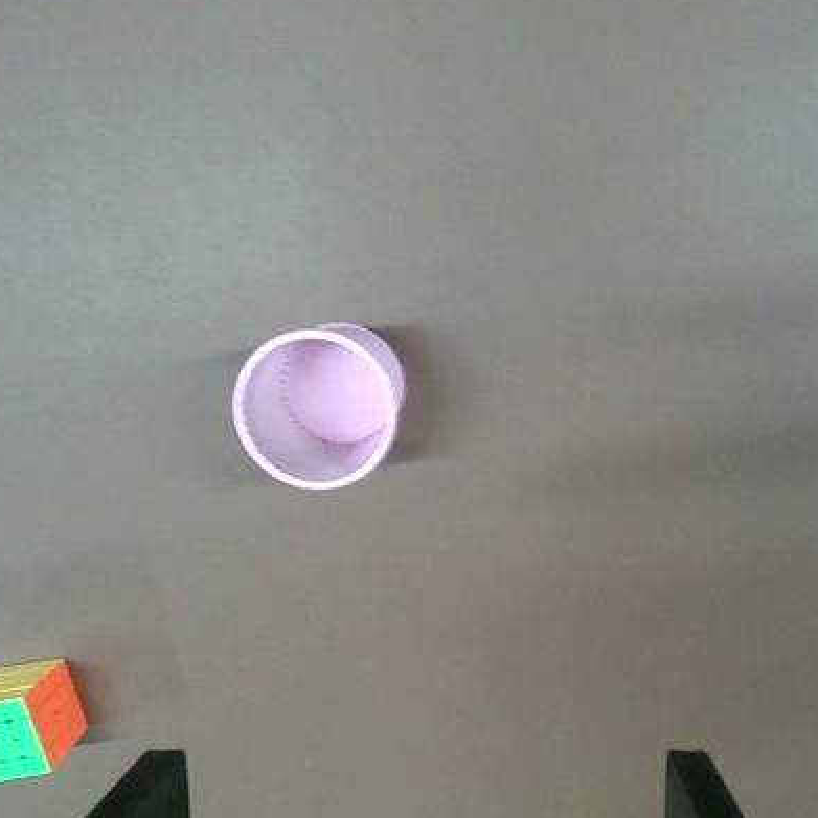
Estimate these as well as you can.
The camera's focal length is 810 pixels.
Operator: Please say whether the pink cup lies to the right of the robot's hand.
Robot: No.
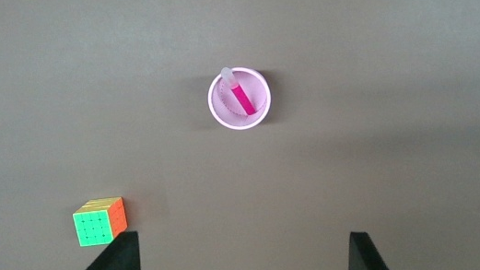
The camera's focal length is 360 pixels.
Operator: Please say whether the pink cup lies to the right of the robot's hand.
Robot: No.
